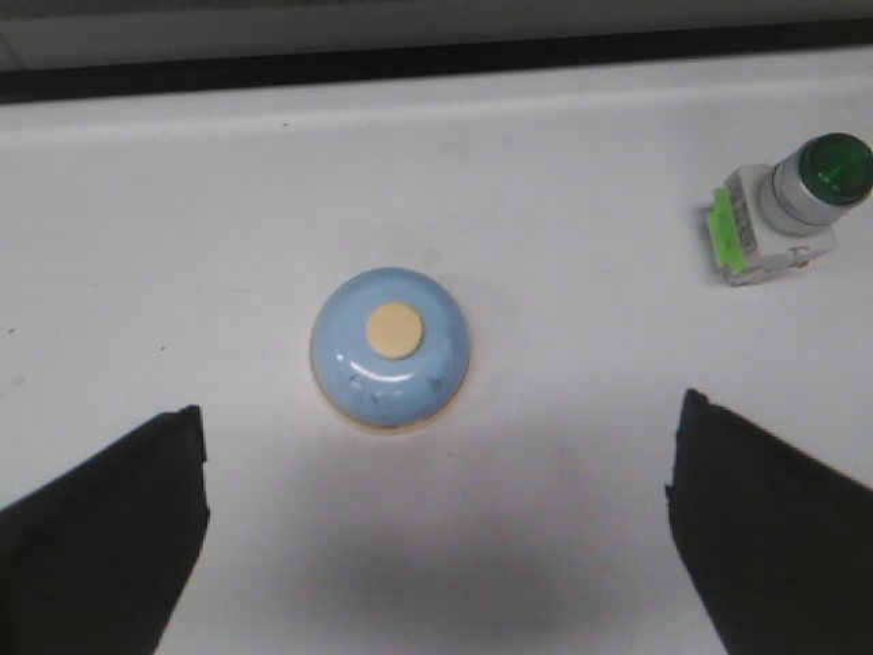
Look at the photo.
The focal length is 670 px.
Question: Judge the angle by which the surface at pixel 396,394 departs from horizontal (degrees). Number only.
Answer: 30

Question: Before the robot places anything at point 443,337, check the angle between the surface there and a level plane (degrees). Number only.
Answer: 25

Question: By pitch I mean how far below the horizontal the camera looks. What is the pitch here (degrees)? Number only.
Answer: 75

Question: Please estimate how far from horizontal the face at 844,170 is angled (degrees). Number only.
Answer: 12

